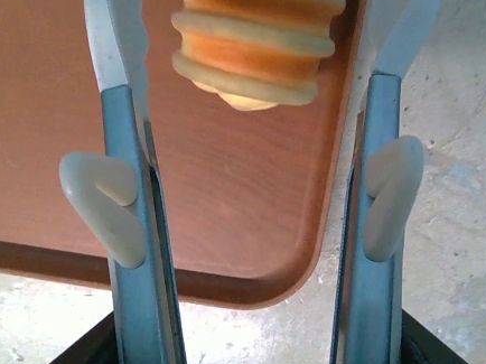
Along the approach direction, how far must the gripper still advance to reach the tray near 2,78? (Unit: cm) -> 12
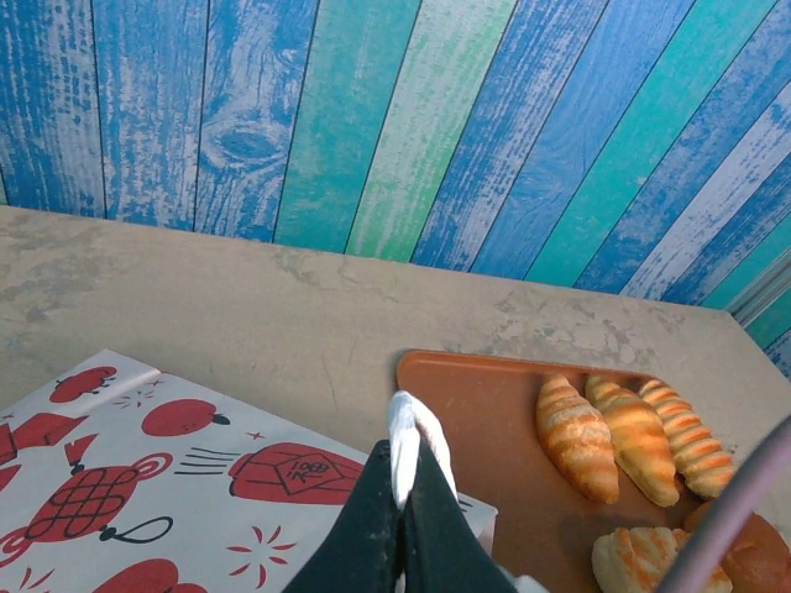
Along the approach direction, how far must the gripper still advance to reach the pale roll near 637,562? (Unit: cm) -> 17
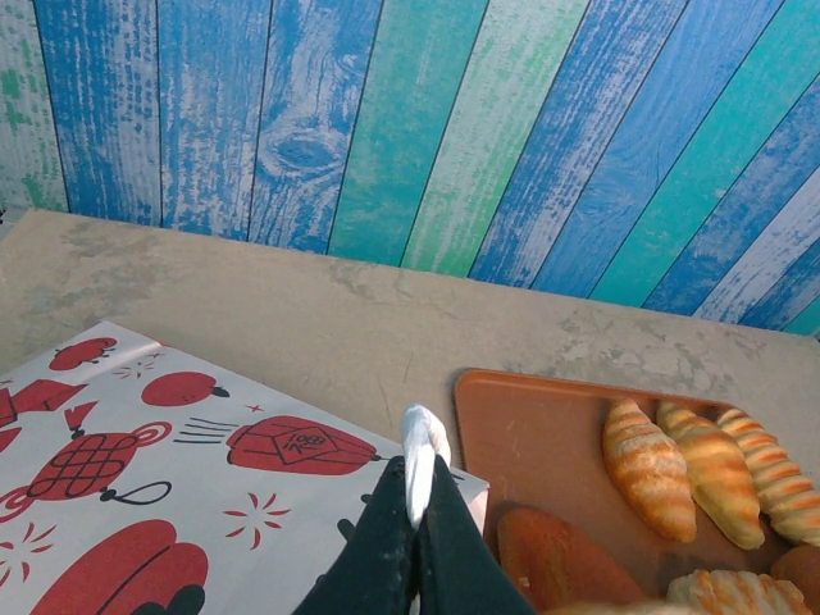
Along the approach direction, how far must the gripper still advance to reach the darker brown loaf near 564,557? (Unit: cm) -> 17
